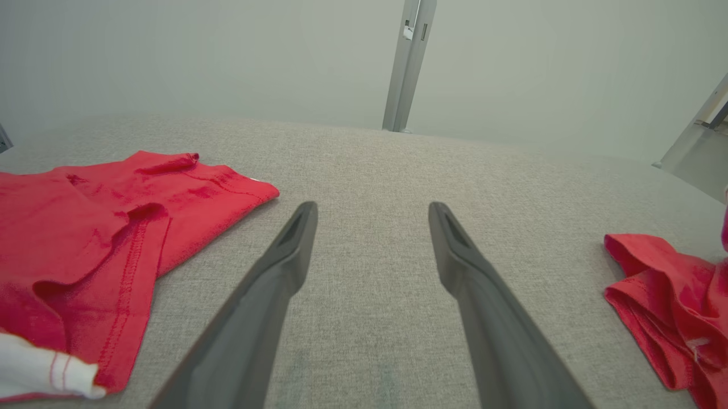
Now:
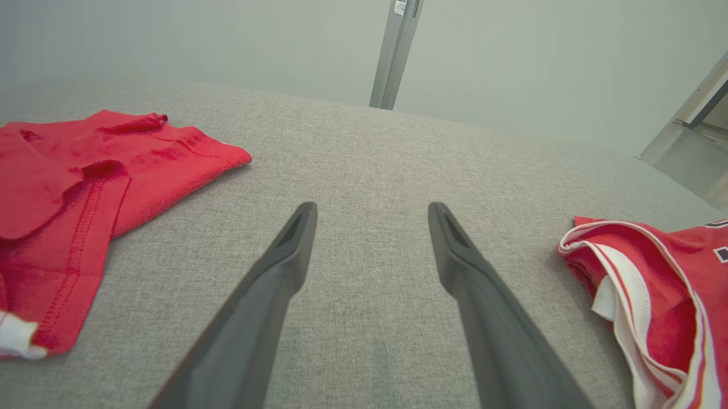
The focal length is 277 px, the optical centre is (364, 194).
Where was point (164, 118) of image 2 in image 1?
[195, 156]
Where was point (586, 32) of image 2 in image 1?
[595, 43]
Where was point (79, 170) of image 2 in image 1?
[125, 214]
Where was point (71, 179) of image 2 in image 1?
[119, 223]
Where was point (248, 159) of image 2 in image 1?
[276, 193]
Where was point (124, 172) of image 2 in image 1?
[164, 213]
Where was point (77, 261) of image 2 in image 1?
[126, 301]
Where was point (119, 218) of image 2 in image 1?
[163, 258]
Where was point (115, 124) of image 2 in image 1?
[152, 165]
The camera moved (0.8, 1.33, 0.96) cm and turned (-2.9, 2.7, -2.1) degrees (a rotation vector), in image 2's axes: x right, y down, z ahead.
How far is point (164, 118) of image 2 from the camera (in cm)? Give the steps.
Match in image 1: (195, 156)
Lens distortion: small
With the camera's turn undone = (195, 156) rotated by (2.9, -2.7, 2.1) degrees = (177, 134)
Parallax in y = 134 - 118 = 16 px
Pixels from centre = 134 - 194 = -60 px
Depth = (focal length × move down - pixels from centre × move ahead) / parallax = (277 × 1.33 - (-60) × 0.96) / 16 = (368.41 - (-57.6)) / 16 = 426.01 / 16 = 26.6 cm
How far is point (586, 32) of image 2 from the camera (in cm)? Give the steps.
Match in image 1: (595, 43)
Lens distortion: too large to triangulate
Depth by eye ≈ 69.1 cm
